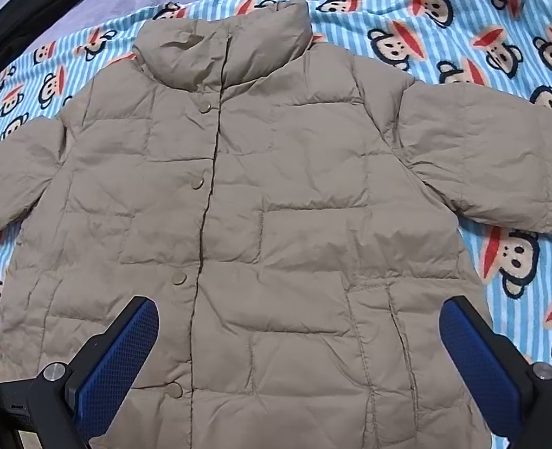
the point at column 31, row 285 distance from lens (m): 0.314
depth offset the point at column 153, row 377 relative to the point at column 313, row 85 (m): -0.088
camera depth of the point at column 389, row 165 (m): 0.308
